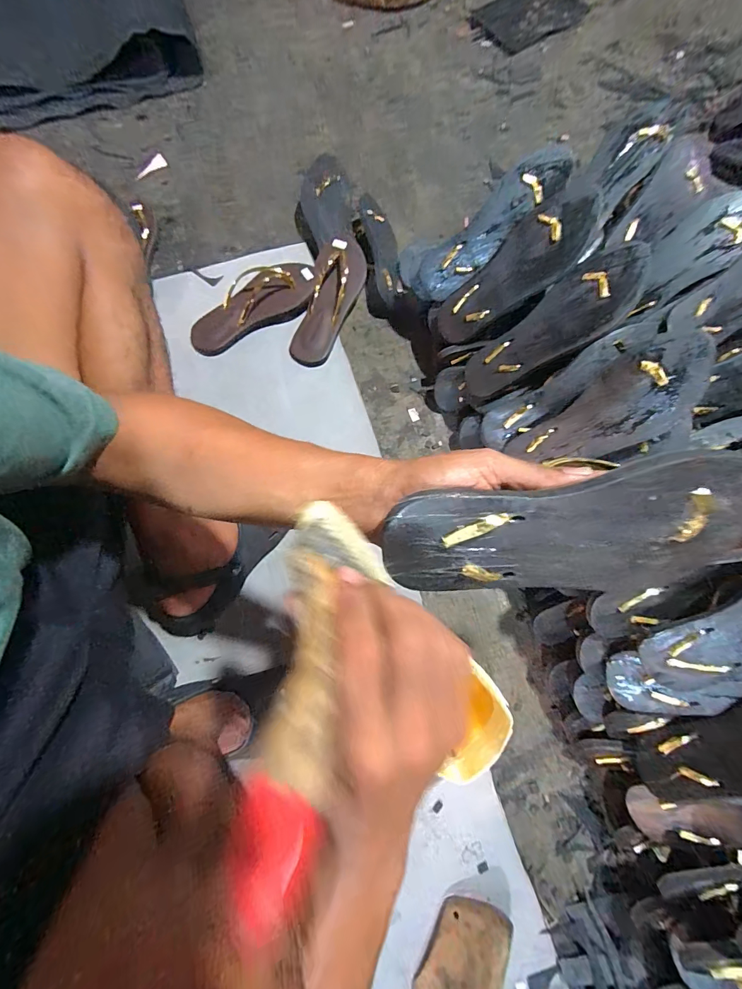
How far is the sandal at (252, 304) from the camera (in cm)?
68.4
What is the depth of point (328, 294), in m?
0.667
